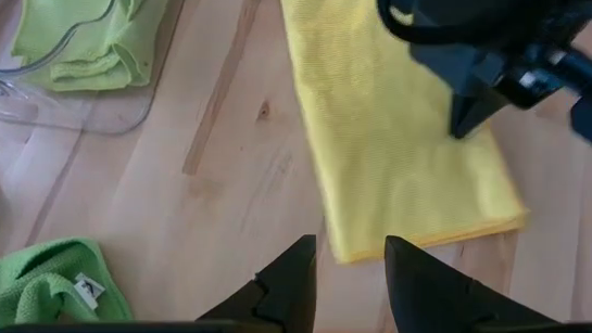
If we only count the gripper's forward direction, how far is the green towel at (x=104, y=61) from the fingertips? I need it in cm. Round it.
20 centimetres

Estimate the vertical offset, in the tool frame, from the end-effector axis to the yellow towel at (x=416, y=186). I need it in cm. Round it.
down 4 centimetres

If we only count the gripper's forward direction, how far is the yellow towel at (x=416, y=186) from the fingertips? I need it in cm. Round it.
16 centimetres

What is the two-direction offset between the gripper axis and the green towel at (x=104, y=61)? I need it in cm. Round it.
left 18 centimetres and up 6 centimetres

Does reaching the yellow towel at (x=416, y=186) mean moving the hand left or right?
right

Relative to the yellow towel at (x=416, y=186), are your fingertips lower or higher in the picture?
lower

